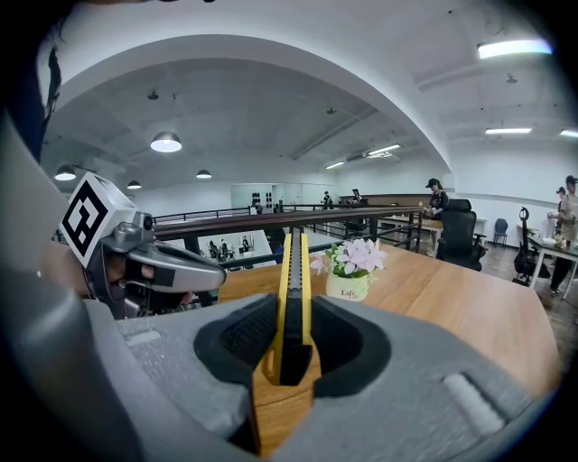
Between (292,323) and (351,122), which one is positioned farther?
(351,122)

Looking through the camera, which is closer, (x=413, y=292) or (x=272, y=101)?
(x=413, y=292)

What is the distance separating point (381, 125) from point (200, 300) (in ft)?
16.642

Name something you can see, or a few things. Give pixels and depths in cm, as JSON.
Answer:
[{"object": "yellow utility knife", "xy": [291, 297], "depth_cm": 11.0}]

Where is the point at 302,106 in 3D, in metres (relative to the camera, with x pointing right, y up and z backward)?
(0.199, 2.816, -2.559)

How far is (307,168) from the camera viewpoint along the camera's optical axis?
5783 millimetres

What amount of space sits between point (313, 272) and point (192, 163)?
19.046ft

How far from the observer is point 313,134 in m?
3.930

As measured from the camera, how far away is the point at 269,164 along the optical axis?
523.2cm

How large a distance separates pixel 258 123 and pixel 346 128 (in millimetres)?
2527

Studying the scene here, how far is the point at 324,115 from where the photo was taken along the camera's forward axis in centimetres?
289.5

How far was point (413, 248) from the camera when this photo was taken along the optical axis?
5.667ft

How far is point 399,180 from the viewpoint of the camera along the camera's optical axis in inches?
168.46

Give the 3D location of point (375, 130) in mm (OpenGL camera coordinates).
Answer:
(2504, 2987, -3283)

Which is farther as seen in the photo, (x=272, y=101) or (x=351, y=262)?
(x=272, y=101)

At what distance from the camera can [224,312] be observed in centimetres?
6.5

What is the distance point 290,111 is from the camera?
2.714 m

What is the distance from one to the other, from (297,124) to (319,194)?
10.614 ft
